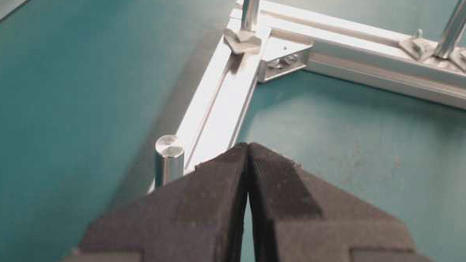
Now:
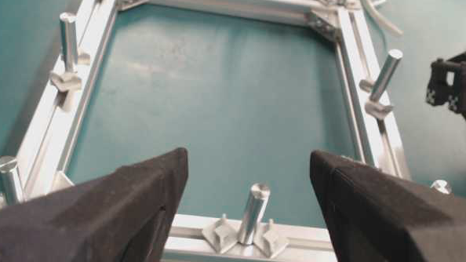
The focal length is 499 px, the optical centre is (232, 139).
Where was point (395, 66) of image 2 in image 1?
out of view
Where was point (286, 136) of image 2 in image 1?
out of view
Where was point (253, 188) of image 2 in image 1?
out of view
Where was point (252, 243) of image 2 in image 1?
out of view
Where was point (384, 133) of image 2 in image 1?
out of view
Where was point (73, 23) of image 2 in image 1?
[180, 151]
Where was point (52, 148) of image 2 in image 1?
out of view
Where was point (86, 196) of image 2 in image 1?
on the gripper
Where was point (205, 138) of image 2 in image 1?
out of view
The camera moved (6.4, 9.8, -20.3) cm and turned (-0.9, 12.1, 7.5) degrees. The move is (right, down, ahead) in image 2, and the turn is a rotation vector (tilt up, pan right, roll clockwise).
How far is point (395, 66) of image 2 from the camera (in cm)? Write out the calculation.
In image 1: out of view, so can't triangulate
Estimated depth ≈ 43.8 cm
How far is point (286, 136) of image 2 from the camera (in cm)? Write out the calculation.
In image 1: out of view, so can't triangulate
Estimated depth ≈ 46.2 cm
